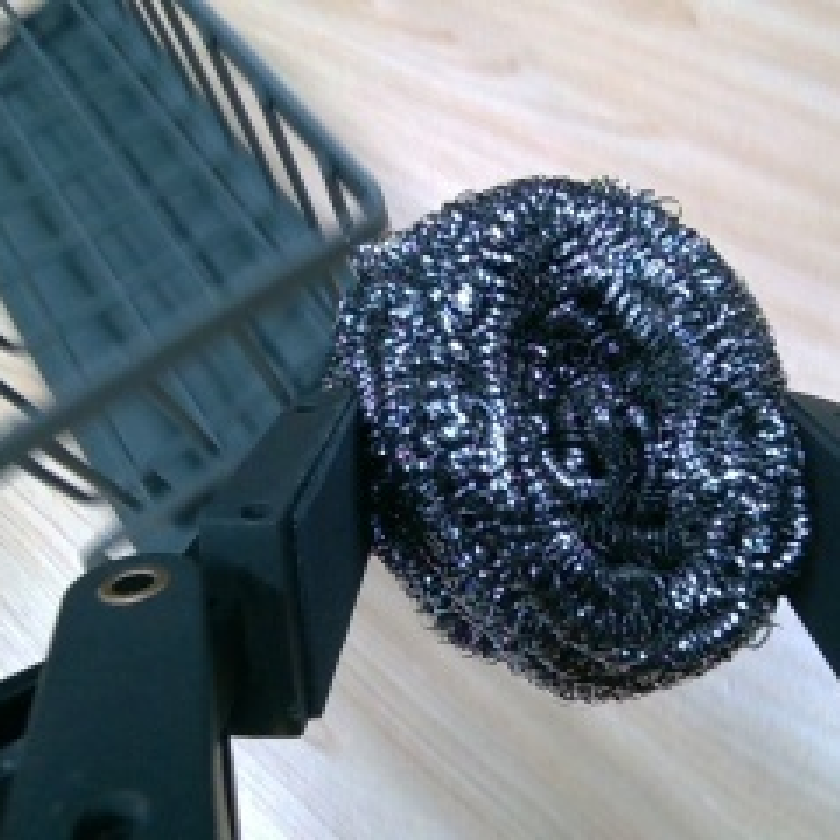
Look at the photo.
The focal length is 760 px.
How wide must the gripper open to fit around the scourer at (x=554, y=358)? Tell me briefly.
Just about 5 cm.

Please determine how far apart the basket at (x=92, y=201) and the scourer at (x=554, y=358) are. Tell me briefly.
About 25 cm, straight-line.

